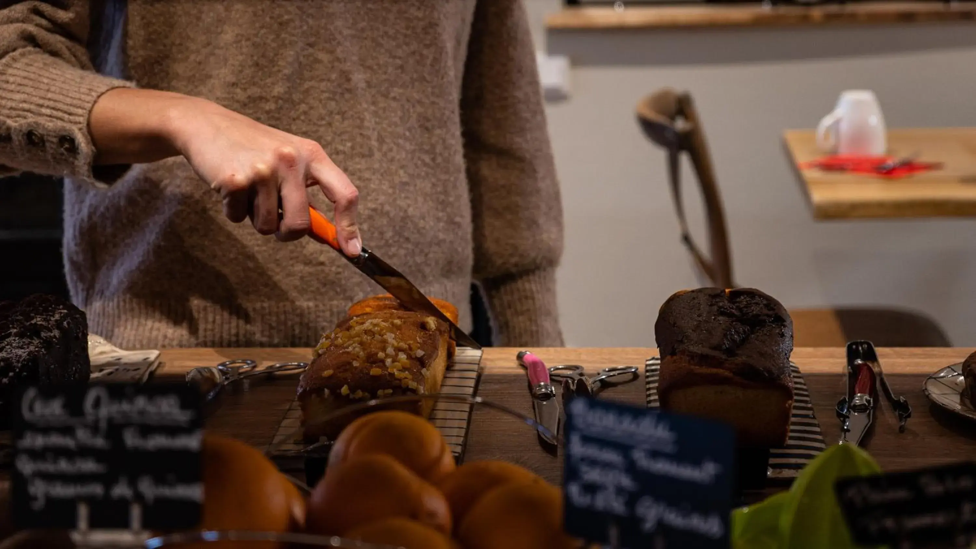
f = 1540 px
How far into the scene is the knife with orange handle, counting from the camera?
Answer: approx. 1.49 m
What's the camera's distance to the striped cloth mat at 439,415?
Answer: approx. 1.37 m
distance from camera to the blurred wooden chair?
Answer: approx. 2.48 m
